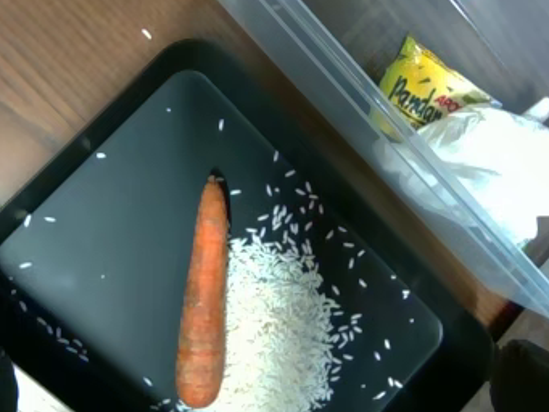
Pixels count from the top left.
Input: Is the robot's tool lined up with the black tray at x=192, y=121, allowing 2.1 centimeters of error?
Output: No.
